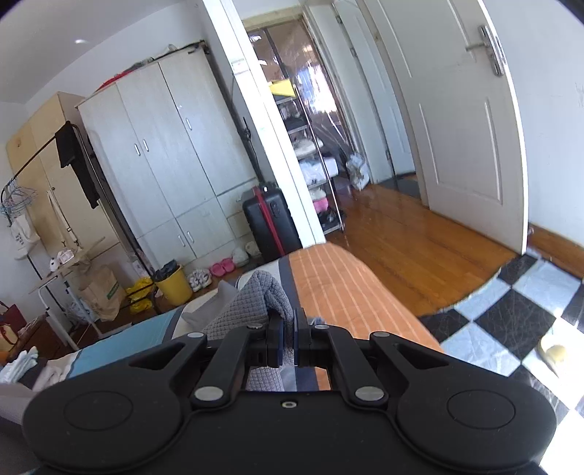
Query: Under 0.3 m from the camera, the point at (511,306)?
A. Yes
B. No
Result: B. No
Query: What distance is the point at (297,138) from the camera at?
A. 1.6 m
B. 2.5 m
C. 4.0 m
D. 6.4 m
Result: A. 1.6 m
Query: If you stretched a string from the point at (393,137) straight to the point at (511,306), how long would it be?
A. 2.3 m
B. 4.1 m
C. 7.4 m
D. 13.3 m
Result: A. 2.3 m
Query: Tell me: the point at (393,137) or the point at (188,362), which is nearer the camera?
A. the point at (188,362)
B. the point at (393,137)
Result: A. the point at (188,362)
